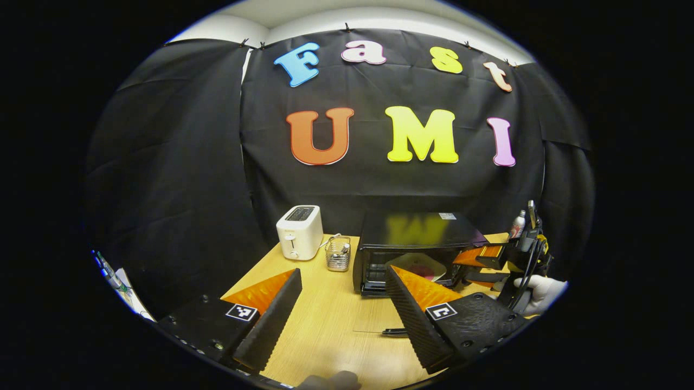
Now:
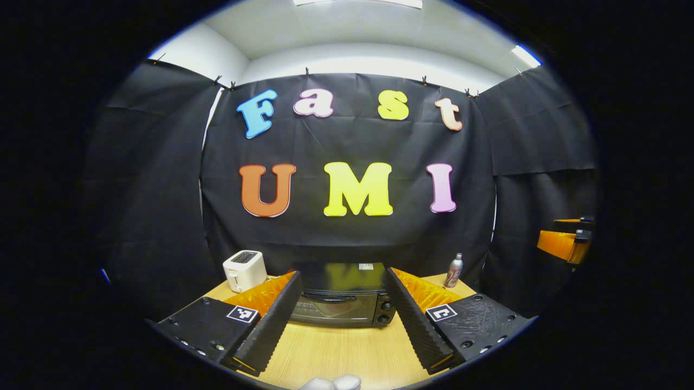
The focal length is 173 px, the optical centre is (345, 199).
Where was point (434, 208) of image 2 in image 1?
[496, 160]
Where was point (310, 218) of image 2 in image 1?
[372, 165]
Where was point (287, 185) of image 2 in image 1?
[345, 129]
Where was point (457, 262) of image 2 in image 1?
[521, 220]
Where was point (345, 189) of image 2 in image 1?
[410, 133]
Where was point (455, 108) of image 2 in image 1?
[502, 72]
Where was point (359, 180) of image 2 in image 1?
[423, 124]
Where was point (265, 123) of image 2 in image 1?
[311, 71]
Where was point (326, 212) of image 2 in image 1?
[390, 157]
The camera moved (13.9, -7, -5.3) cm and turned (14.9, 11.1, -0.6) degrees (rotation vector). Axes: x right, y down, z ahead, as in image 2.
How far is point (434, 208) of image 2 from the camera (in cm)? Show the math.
In image 1: (496, 160)
Lens distortion: too large to triangulate
Estimated depth ~ 78.1 cm
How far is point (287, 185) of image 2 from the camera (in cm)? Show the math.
In image 1: (345, 129)
Lens distortion: too large to triangulate
Estimated depth ~ 76.4 cm
